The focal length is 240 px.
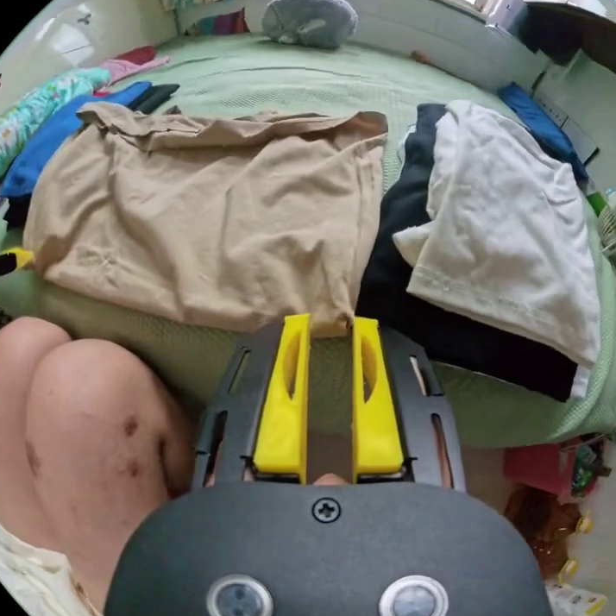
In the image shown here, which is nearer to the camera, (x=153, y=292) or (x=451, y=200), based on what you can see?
(x=451, y=200)

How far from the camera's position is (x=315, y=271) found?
9.31 inches

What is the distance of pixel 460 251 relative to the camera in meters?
0.17

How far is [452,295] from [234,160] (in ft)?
1.13

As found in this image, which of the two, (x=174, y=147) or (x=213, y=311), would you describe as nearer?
(x=213, y=311)

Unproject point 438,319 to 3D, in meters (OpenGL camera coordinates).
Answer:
(0.113, -0.009, -0.188)

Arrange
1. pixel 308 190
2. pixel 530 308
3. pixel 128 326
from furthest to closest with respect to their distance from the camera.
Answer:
pixel 308 190
pixel 128 326
pixel 530 308

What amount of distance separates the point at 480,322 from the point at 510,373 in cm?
7.4

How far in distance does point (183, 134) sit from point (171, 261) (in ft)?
0.81

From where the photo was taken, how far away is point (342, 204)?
279mm

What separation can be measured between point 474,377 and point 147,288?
14.88 inches

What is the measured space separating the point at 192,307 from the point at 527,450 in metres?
1.06

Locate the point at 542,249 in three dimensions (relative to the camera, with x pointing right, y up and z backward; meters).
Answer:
(0.226, 0.063, -0.161)

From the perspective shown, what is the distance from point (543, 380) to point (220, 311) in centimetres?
36.7

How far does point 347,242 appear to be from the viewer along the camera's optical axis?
0.814 feet

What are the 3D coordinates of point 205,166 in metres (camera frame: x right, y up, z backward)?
(-0.158, 0.212, -0.316)

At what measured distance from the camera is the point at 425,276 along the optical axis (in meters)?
0.18

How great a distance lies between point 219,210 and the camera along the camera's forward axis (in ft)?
0.91

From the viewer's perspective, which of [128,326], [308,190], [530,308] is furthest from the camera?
[308,190]

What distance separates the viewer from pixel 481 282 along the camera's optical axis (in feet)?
0.58

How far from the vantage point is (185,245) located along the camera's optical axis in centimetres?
25.2

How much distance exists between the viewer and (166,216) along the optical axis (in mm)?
267

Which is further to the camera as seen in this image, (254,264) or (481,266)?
(254,264)
